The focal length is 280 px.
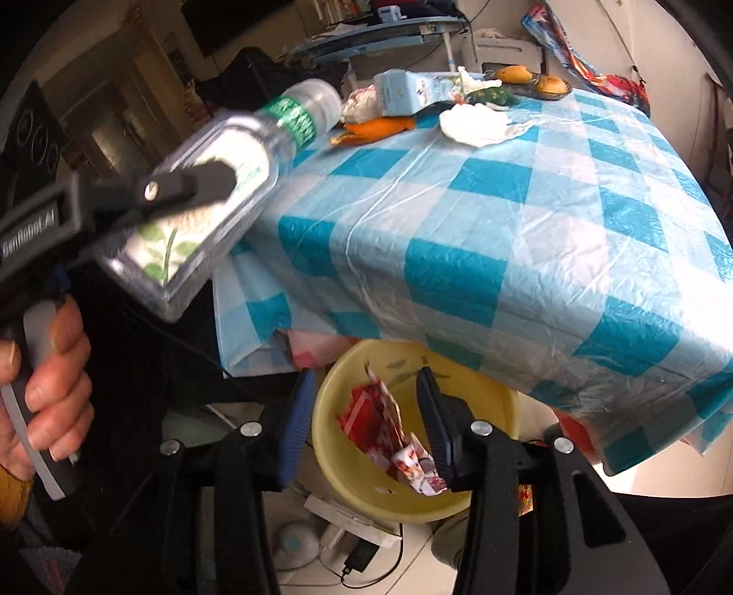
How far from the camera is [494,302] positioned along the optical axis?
0.135 metres

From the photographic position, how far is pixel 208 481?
0.060 m

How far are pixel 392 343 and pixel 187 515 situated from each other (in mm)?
305

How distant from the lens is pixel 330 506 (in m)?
0.380

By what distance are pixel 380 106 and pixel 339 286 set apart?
0.183 m

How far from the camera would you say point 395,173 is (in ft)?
0.655

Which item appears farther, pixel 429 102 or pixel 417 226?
pixel 429 102

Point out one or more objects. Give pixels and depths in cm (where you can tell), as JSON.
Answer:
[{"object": "yellow bin", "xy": [500, 408], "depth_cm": 27.2}, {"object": "red-and-white wrapper", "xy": [390, 435]}]

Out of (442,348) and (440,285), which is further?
(442,348)

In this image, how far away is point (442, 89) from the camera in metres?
0.212

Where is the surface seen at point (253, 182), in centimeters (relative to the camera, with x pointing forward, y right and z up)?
(11.1, -5.1, 5.6)

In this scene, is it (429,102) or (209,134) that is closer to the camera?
(209,134)

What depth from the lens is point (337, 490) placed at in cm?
23.2

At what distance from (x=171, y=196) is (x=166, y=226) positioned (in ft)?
0.049

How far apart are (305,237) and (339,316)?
0.359 ft

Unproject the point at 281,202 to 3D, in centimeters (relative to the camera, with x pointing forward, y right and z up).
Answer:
(21.7, -7.1, 8.7)

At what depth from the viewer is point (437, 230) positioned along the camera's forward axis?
150mm

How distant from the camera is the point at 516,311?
131mm
